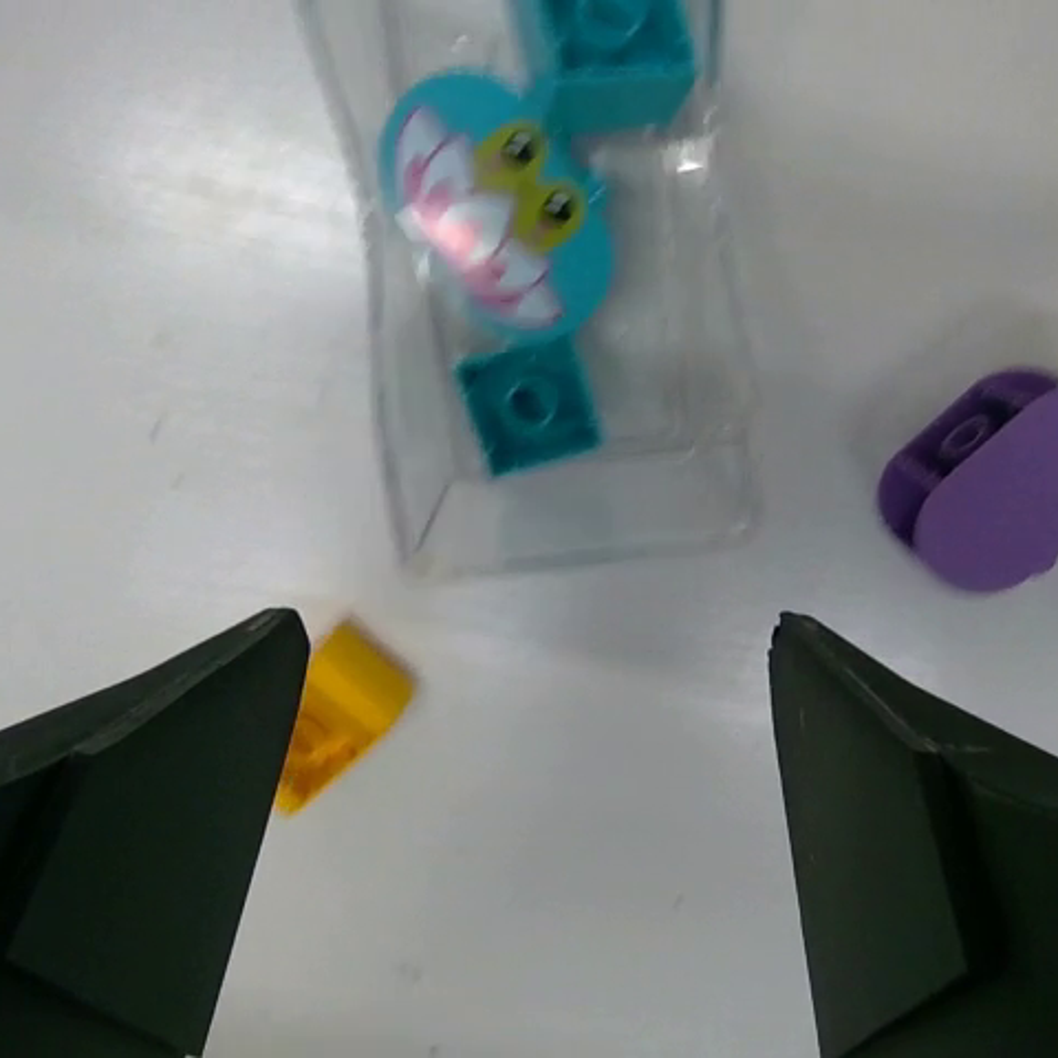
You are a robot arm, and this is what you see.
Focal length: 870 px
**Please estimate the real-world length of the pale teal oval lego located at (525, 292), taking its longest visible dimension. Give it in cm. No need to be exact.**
6

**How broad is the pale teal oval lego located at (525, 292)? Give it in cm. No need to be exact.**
4

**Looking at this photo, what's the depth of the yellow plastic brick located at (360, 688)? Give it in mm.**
257

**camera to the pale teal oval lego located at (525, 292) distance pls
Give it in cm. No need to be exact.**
20

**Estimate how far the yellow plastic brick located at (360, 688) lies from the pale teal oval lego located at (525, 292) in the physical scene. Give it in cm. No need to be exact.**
13

